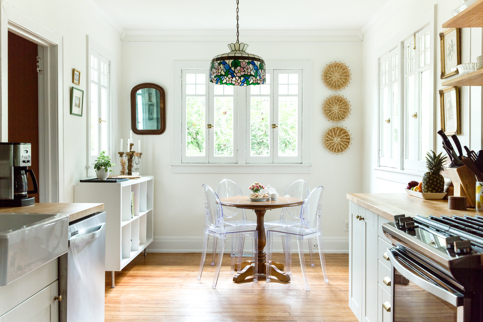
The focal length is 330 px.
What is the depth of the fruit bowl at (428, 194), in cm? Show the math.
Endpoints: (405, 190), (446, 194)
Actual size ≈ 25.3 cm
Size in pixels = sqrt((446 - 405)^2 + (194 - 190)^2) = 41 px
Distance = focal length * actual size / size in pixels = 330 * 25.3 / 41 = 203.6 cm
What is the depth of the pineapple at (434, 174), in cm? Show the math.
Endpoints: (431, 150), (427, 192)
Actual size ≈ 26.4 cm
Size in pixels = sqrt((431 - 427)^2 + (192 - 150)^2) = 42 px
Distance = focal length * actual size / size in pixels = 330 * 26.4 / 42 = 207.4 cm
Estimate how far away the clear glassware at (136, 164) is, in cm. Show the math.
Endpoints: (138, 152), (135, 175)
Actual size ≈ 27.3 cm
Size in pixels = sqrt((138 - 135)^2 + (175 - 152)^2) = 23 px
Distance = focal length * actual size / size in pixels = 330 * 27.3 / 23 = 391.7 cm
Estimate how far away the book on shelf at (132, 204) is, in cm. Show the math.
Endpoints: (132, 191), (132, 217)
Actual size ≈ 26.9 cm
Size in pixels = 217 - 191 = 26 px
Distance = focal length * actual size / size in pixels = 330 * 26.9 / 26 = 341.4 cm
